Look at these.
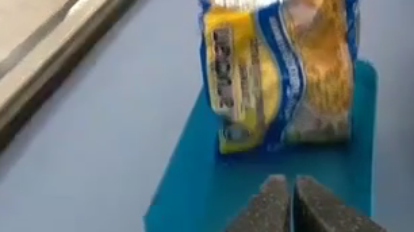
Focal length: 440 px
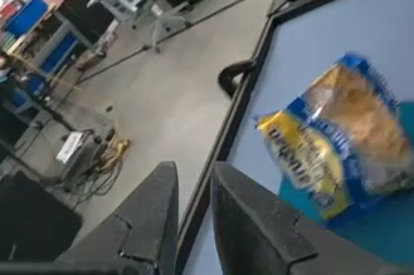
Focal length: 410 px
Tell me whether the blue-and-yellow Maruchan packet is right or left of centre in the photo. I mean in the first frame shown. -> right
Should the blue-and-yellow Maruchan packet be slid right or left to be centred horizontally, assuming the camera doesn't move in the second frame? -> left
